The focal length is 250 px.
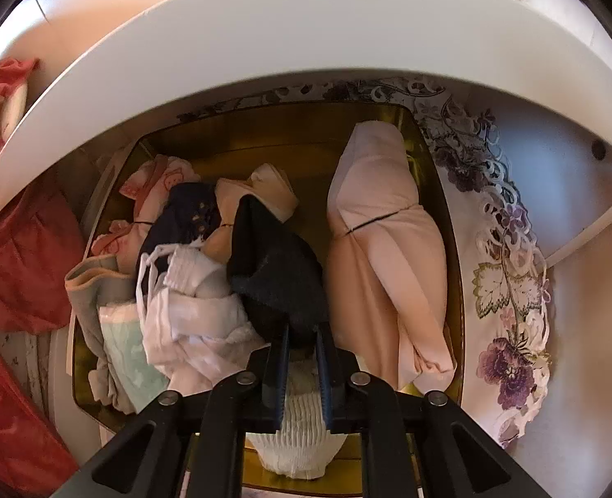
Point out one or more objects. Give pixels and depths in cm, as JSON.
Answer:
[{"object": "dark cloth", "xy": [274, 280], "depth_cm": 9.9}, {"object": "gold tray", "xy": [449, 239], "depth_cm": 13.9}]

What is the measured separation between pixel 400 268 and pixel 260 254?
6.8 centimetres

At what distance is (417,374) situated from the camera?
109 millimetres

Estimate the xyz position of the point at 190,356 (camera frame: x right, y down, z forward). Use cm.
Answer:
(-5.1, 4.7, 9.7)

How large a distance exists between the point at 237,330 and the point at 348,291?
0.059m

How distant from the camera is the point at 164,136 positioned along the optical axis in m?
0.223

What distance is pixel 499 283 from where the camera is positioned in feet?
0.536

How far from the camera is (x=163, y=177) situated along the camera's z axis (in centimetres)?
19.7

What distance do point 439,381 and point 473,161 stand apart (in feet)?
0.727

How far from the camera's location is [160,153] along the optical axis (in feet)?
0.792

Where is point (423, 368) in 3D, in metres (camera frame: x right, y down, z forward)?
(0.061, 0.061, 0.110)

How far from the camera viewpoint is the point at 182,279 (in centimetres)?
9.9

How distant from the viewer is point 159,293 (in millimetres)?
100

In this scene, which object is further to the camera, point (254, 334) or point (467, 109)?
point (467, 109)

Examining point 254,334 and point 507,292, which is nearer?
point 254,334

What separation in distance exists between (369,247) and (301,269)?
0.043 metres

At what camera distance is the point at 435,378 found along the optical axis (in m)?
0.107

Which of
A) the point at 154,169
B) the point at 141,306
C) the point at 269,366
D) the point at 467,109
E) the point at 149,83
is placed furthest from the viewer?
the point at 467,109
